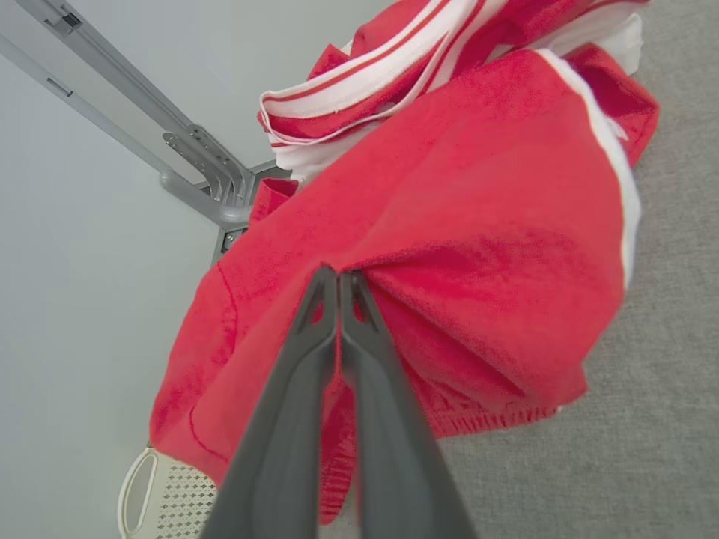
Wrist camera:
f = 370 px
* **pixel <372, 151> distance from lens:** 0.18 m
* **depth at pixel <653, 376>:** 0.15 m
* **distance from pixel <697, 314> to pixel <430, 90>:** 0.15 m
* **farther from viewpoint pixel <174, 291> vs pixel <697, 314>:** pixel <174, 291>
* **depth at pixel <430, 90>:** 0.18 m
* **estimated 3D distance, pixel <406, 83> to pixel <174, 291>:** 0.53 m
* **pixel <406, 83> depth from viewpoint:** 0.19 m
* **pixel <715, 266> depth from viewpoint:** 0.15 m
